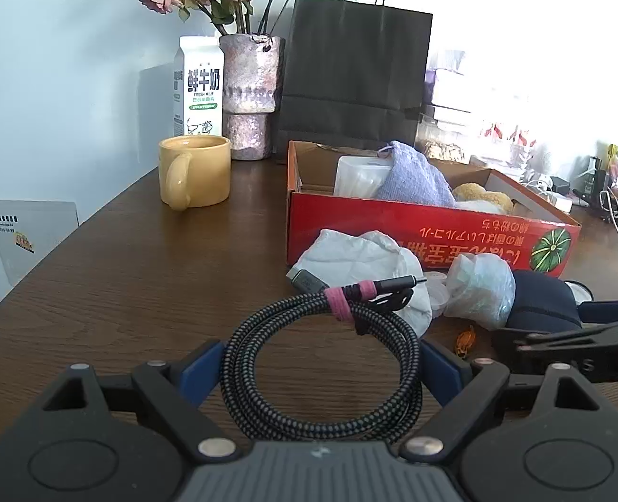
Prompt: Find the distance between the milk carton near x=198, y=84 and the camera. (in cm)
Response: 52.9 cm

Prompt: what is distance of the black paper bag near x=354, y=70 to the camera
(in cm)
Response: 57.6 cm

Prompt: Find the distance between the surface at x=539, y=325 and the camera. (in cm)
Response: 21.9 cm

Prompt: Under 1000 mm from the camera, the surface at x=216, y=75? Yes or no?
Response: Yes

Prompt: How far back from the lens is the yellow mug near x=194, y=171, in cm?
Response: 40.2 cm

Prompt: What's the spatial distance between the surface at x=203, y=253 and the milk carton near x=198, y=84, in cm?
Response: 35.2 cm

